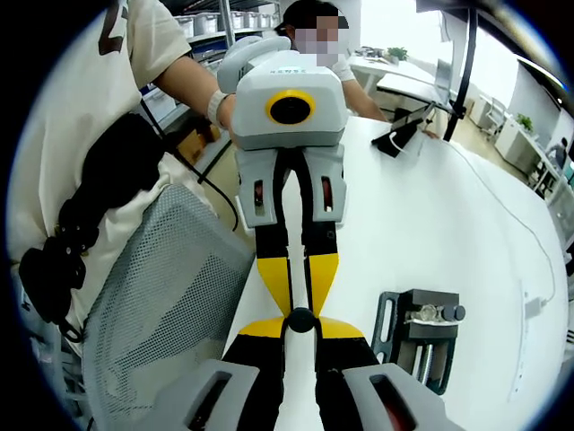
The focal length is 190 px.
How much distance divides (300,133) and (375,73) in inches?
79.33

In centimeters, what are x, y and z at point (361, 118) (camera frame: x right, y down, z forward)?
(20.0, -33.5, 49.4)

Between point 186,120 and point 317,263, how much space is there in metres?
1.832

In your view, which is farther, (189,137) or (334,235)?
(189,137)

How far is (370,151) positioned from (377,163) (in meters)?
0.048

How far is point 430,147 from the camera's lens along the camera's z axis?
0.409m

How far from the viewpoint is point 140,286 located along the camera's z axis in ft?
0.510

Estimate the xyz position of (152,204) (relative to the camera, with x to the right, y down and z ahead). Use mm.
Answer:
(-159, -25, 163)

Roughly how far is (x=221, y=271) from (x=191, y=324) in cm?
9.0

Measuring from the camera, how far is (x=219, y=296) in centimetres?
24.5

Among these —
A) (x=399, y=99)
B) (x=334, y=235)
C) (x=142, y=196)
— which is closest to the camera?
(x=334, y=235)

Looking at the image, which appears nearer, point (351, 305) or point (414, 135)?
point (351, 305)

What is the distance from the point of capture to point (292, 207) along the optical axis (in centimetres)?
32.0

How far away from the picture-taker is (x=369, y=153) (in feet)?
1.288

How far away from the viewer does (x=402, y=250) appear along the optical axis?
10.28 inches

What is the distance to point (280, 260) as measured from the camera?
124 millimetres

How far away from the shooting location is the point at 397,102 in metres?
2.129
